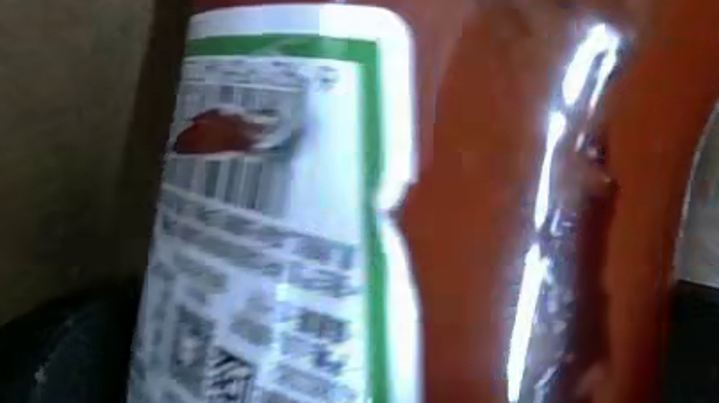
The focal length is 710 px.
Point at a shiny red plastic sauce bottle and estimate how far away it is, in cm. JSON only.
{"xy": [475, 24], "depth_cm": 6.0}
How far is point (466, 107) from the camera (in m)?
0.061
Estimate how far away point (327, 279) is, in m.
0.060
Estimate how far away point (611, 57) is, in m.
0.063
